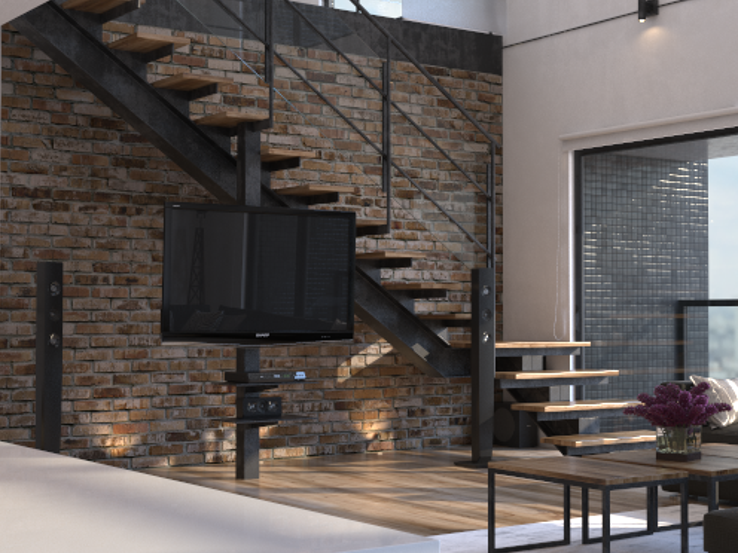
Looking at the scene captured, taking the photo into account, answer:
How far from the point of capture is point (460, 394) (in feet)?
30.4

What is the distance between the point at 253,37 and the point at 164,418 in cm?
236

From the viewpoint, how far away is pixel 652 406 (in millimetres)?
4959

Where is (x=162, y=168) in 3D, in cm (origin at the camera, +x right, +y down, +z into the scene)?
(-124, -65, 802)

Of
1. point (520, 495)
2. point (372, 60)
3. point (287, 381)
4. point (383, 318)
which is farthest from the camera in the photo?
point (383, 318)

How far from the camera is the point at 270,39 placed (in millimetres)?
7294

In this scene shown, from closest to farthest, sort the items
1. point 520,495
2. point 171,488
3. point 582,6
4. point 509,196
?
point 171,488, point 520,495, point 582,6, point 509,196

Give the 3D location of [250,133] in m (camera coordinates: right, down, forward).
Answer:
(-0.66, -0.81, 7.44)

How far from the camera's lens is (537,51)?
924 centimetres

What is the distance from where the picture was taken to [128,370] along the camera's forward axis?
7.86 meters

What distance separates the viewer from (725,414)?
6378 mm

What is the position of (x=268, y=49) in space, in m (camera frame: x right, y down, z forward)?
(-0.55, -1.26, 7.33)

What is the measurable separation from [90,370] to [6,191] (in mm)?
1136

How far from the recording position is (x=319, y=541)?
3.93 feet

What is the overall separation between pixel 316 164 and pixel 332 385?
1.45m

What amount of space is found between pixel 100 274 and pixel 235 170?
998mm

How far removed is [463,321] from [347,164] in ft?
4.37

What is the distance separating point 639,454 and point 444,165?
3134 mm

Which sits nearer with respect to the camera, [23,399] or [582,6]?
[23,399]

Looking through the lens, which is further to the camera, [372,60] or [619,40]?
[619,40]

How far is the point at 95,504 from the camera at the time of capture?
144 cm

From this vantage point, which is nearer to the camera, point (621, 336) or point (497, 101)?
point (621, 336)

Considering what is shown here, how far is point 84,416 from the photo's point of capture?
7.70m
